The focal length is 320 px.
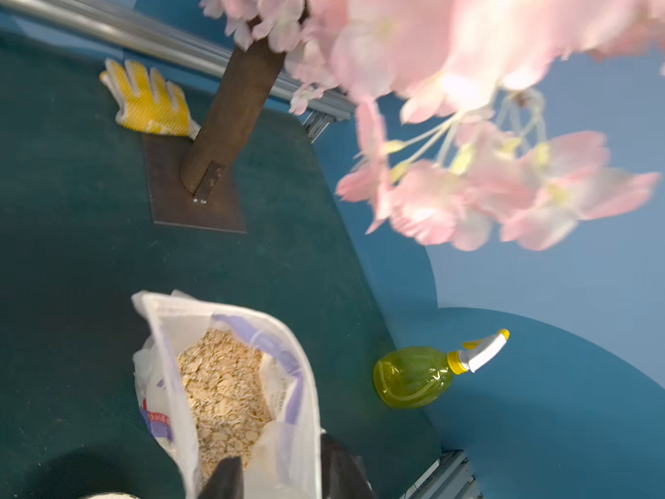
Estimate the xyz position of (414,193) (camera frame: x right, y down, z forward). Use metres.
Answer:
(0.026, -0.017, 0.117)

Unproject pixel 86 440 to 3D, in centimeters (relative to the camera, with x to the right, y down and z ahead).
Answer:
(-22.4, 16.2, 25.3)

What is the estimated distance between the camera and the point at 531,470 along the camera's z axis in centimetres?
56.6

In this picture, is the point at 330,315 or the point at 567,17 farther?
the point at 330,315

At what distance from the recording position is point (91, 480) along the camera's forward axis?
24.5cm

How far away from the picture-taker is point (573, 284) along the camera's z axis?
1.708 feet

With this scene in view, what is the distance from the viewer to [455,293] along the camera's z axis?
0.62m

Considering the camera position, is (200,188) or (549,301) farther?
(549,301)

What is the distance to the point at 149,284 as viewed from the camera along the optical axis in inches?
13.84

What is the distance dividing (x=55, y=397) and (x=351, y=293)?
44.8 centimetres

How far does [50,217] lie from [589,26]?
0.42 m

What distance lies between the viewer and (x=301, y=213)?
23.30 inches

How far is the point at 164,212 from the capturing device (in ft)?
1.31

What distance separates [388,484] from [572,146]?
493mm

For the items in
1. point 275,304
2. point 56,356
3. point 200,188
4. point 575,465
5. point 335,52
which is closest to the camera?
point 335,52

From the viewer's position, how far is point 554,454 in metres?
0.55

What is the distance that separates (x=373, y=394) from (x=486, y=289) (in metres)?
0.26

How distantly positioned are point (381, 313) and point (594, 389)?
1.046 feet

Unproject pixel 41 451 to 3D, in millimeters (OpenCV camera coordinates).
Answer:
(-246, 159, 230)

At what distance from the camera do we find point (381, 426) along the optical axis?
0.51 metres

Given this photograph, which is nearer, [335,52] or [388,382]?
[335,52]

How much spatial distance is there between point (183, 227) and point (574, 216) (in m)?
0.40

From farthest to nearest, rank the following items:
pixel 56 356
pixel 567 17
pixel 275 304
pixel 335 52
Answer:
pixel 275 304 > pixel 56 356 > pixel 335 52 > pixel 567 17
